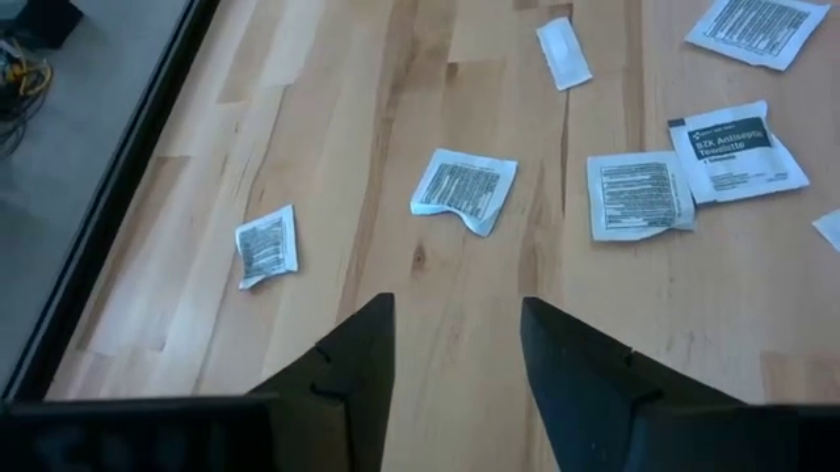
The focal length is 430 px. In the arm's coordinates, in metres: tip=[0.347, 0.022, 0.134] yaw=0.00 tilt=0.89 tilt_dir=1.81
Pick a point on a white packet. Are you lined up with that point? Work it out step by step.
White packet: pixel (467, 181)
Going straight down, the gripper lands at: (514, 392)
Error right in the image ≈ -0.015 m
Error up in the image ≈ 0.125 m
Image right, in the arm's axes = (cos(yaw), sin(yaw)) = (cos(0.00), sin(0.00)) = (1.000, 0.000)
Image up, in the arm's axes = (-sin(yaw), cos(yaw)) = (0.000, 1.000)
Move = error right × image right + error up × image up = -0.015 × (1.000, 0.000) + 0.125 × (0.000, 1.000) = (-0.015, 0.125) m
New position = tip + move = (0.347, 0.022) + (-0.015, 0.125) = (0.332, 0.147) m
Length of the move = √((-0.015)² + 0.125²) = 0.126 m
Lined up (within 0.02 m)? 0.126 ≥ 0.02, so no
